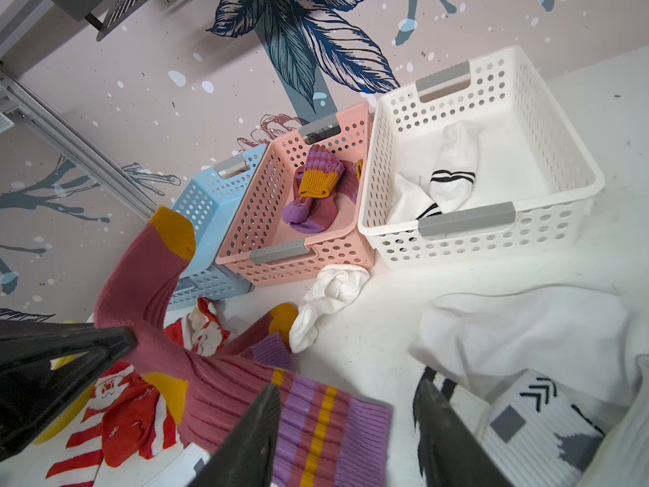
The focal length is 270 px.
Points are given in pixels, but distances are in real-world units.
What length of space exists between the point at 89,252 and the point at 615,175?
1.010 metres

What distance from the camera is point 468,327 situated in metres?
0.236

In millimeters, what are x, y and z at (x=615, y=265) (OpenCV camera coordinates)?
(263, 19, 225)

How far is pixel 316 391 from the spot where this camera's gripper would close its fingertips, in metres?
0.155

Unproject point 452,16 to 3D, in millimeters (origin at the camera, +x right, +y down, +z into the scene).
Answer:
(209, -346, 426)

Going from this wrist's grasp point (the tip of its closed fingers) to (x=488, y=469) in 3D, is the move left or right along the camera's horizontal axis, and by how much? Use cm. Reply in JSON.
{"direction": "right", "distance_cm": 2.8}

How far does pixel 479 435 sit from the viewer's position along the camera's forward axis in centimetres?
18.8

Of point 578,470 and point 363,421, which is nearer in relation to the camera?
point 578,470

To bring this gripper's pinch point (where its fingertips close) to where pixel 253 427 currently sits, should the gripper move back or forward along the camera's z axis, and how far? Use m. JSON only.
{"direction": "back", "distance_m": 0.020}

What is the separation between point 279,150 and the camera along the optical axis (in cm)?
56.3

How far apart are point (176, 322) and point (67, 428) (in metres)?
0.208

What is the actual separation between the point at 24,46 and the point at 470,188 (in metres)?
0.877

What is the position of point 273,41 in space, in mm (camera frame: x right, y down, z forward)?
(-90, -345, 505)

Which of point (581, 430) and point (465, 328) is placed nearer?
point (581, 430)

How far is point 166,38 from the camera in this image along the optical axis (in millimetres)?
536

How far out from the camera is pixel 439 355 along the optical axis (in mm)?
242

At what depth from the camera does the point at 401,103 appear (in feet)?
1.478

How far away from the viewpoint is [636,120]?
296 millimetres

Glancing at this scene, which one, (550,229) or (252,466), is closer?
(252,466)

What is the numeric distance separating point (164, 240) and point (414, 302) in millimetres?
245

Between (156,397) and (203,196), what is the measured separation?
39.6cm

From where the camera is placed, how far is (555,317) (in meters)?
0.215

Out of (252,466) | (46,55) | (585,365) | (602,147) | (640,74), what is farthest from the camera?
(46,55)

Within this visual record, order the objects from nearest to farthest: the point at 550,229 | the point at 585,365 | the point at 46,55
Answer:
the point at 585,365 < the point at 550,229 < the point at 46,55

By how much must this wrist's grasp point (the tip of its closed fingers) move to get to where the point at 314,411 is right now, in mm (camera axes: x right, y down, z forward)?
(-16, 78, 131)

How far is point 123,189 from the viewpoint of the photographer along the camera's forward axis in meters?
0.796

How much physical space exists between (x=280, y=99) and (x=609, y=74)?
549 millimetres
